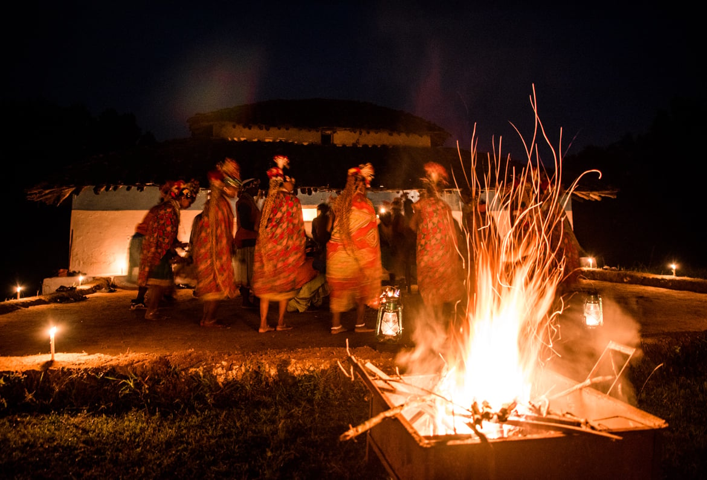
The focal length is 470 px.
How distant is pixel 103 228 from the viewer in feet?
38.1

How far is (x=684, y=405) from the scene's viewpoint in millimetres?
3596

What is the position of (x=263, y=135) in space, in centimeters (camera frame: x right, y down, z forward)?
(-301, -348, 1579)

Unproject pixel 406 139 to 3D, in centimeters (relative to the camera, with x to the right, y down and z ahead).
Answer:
(188, -356, 1681)

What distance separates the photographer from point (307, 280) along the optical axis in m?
5.54

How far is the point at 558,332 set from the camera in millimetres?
5016

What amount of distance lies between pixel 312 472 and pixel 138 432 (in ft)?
4.13

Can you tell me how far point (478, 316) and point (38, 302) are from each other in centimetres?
771

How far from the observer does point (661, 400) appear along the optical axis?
12.1 ft

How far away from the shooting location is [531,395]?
2.84 m

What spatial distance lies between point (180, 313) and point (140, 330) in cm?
135

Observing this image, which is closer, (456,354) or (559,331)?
(456,354)

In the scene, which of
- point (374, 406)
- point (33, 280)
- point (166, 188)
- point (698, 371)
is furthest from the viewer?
point (33, 280)

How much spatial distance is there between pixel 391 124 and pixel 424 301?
488 inches

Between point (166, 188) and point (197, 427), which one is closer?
point (197, 427)

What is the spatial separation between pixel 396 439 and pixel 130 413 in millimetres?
2121

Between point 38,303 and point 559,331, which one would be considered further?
point 38,303

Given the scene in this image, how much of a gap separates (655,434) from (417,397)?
1.08 m

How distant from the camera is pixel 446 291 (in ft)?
16.9

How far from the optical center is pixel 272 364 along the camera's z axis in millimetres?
3891

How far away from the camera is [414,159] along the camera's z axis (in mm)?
14203

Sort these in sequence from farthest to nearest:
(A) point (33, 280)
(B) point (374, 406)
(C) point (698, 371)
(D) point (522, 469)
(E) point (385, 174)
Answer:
(A) point (33, 280), (E) point (385, 174), (C) point (698, 371), (B) point (374, 406), (D) point (522, 469)

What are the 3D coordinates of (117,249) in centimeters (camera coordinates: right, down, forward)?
(-578, 24, 1162)
